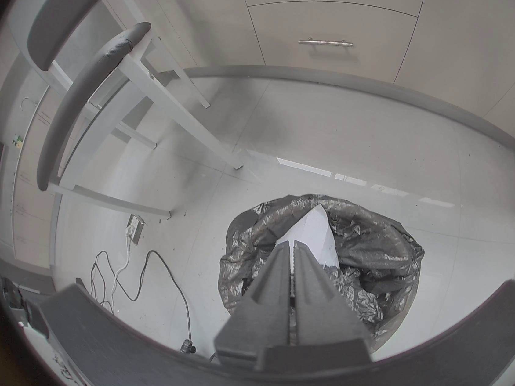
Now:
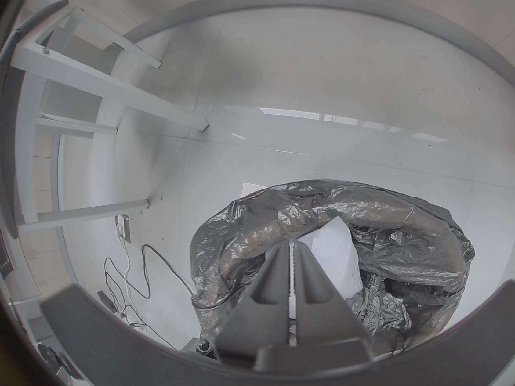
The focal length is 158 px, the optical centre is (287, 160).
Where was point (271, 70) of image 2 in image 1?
[298, 133]
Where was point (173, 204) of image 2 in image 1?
[195, 222]
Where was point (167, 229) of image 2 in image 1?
[181, 241]
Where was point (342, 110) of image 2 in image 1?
[348, 172]
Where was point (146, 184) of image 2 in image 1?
[173, 199]
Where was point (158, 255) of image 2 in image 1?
[163, 263]
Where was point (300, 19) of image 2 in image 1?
[325, 96]
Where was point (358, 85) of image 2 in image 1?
[363, 153]
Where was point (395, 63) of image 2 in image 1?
[395, 137]
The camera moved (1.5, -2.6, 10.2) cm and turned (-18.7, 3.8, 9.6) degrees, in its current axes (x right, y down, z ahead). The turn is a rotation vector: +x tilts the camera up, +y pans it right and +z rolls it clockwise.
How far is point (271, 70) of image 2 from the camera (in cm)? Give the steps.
Same point in image 1: (298, 133)
Lens distortion: too large to triangulate
Depth by eye ≈ 36.7 cm
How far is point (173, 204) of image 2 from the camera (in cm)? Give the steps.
Same point in image 1: (195, 222)
Lens distortion: too large to triangulate
Depth by eye ≈ 38.1 cm
